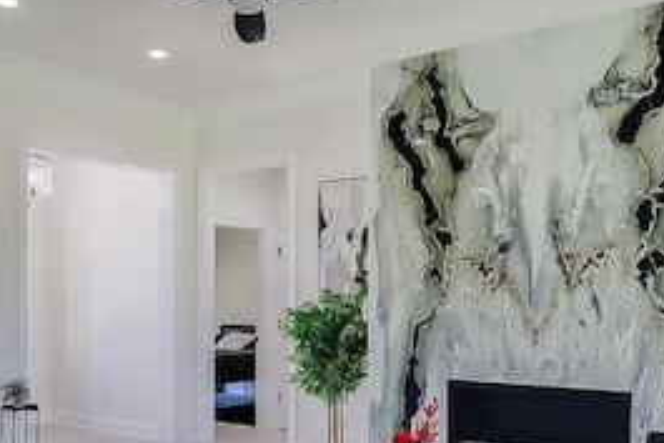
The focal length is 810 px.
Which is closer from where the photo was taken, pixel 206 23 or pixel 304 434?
pixel 206 23

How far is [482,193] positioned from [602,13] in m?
1.22

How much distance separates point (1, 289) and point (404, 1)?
3.44m

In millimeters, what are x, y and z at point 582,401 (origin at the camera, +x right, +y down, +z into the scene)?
(1494, 1109, 4984)

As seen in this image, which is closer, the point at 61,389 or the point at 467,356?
the point at 467,356

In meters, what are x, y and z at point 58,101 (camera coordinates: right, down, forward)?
(-2.18, -0.94, 6.34)

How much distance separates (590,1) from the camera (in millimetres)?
5124

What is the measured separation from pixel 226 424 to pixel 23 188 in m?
3.99

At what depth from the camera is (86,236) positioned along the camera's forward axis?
839 centimetres

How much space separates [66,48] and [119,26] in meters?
0.66

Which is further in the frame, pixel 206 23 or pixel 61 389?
pixel 61 389

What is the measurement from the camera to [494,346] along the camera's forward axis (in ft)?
17.2

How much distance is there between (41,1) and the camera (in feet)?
16.1

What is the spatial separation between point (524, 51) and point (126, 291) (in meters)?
4.56

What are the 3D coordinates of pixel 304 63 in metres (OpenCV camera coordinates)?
(-0.24, -1.18, 6.36)

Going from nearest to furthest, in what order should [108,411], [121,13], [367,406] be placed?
1. [121,13]
2. [367,406]
3. [108,411]

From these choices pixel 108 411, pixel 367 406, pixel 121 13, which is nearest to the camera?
pixel 121 13

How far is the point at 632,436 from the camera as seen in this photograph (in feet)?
15.8

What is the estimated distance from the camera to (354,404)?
6515mm

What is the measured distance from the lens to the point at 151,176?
7757 millimetres

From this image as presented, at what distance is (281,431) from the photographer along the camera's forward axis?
27.6 feet

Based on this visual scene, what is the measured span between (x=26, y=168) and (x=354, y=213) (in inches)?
103

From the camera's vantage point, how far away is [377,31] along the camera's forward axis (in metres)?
5.74
